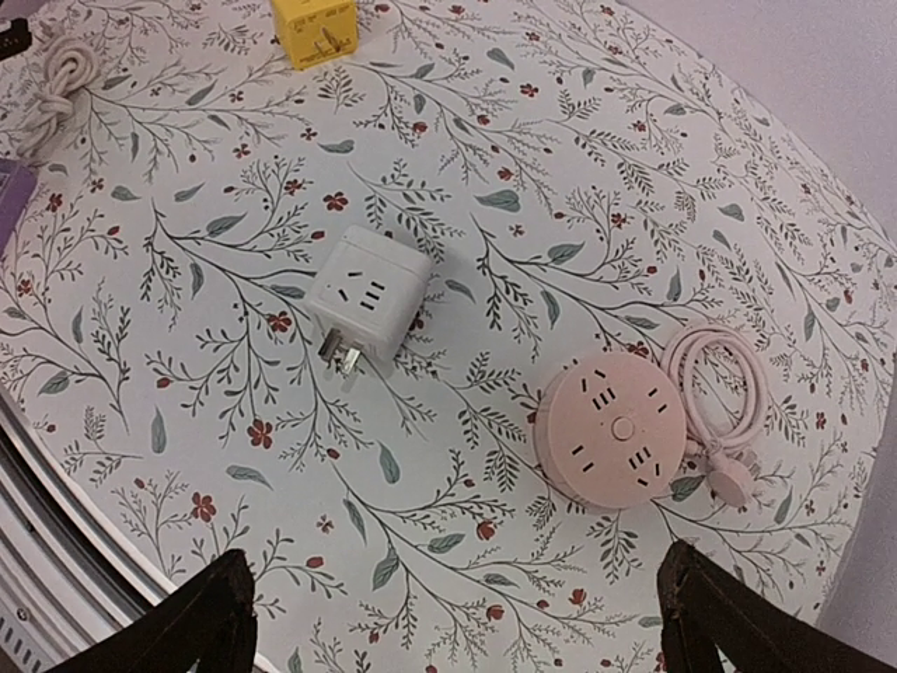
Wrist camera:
Operator: the yellow cube at 316,28 or the white cube adapter at 369,288 closer to fingers
Robot: The white cube adapter
